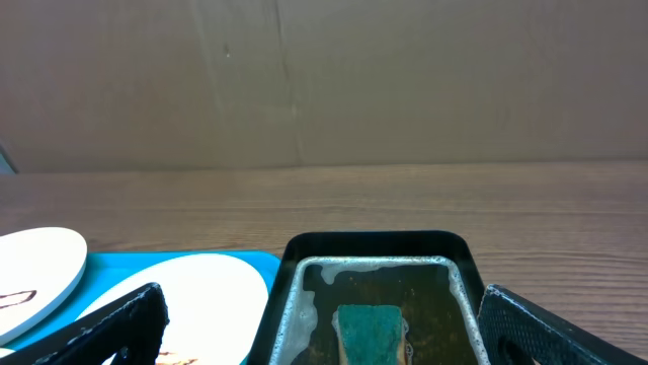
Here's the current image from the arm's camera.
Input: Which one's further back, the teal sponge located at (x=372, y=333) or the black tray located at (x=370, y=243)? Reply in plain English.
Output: Comparing the black tray located at (x=370, y=243) and the teal sponge located at (x=372, y=333), the more distant object is the black tray.
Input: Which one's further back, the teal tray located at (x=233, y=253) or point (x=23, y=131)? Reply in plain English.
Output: Comparing point (x=23, y=131) and the teal tray located at (x=233, y=253), the more distant object is point (x=23, y=131).
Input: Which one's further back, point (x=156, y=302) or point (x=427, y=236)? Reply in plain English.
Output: Comparing point (x=427, y=236) and point (x=156, y=302), the more distant object is point (x=427, y=236).
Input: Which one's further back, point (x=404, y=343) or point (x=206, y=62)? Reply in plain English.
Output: Comparing point (x=206, y=62) and point (x=404, y=343), the more distant object is point (x=206, y=62).
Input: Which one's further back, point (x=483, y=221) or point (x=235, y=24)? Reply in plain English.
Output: Comparing point (x=235, y=24) and point (x=483, y=221), the more distant object is point (x=235, y=24).
